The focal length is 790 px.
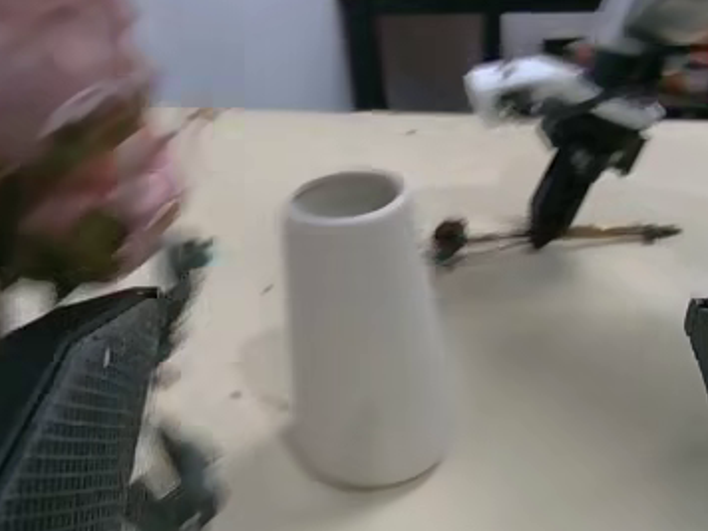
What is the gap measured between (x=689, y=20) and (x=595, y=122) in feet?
0.26

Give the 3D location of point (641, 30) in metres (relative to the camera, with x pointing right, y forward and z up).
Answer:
(0.167, 0.450, 0.137)

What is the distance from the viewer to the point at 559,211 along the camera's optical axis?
51.6cm

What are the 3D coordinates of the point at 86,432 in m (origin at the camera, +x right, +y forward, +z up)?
(-0.026, 0.076, -0.016)

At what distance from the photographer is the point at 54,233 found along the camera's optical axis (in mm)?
138

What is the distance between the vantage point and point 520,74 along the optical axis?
49.6cm

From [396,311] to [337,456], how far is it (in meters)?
0.08

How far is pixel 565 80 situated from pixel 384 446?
0.26 meters

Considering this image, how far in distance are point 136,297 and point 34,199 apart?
0.05 meters

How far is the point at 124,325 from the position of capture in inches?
3.51

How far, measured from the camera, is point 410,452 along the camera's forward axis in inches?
14.75

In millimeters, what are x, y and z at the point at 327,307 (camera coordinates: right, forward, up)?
(-12, 346, -18)

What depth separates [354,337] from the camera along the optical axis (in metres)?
0.35

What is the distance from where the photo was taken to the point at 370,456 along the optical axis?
0.37m

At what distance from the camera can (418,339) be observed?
0.36m

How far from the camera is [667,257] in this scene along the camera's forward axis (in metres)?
0.54
